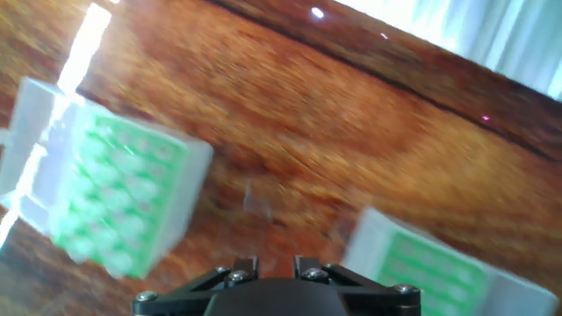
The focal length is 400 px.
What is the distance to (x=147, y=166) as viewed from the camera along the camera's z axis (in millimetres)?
351

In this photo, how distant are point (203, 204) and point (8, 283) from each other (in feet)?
0.909

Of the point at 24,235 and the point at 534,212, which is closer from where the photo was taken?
the point at 534,212

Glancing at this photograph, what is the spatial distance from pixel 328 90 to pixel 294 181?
101mm

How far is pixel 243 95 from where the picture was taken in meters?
0.418

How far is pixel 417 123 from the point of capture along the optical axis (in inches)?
15.95

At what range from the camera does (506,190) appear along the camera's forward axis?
1.314ft

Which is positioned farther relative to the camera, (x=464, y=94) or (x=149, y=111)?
(x=149, y=111)

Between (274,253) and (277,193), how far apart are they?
0.064m

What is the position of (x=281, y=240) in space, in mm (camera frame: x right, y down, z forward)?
(-2, 92, 421)

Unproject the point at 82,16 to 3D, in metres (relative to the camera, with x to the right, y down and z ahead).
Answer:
(-0.218, -0.150, 0.434)

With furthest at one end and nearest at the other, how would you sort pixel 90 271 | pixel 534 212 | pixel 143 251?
pixel 90 271, pixel 534 212, pixel 143 251

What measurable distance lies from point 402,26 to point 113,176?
31.3cm

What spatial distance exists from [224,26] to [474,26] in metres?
0.254

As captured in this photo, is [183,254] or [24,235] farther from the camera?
[24,235]

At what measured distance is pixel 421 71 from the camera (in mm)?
404

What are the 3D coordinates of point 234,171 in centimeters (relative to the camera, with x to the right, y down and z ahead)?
(-5.2, 1.8, 42.1)

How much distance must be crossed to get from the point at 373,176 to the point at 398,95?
87mm

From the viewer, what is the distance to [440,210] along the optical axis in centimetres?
40.6

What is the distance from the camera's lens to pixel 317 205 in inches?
16.36

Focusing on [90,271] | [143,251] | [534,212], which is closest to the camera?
[143,251]

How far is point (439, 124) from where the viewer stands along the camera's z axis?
403 millimetres

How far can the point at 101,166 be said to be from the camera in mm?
348
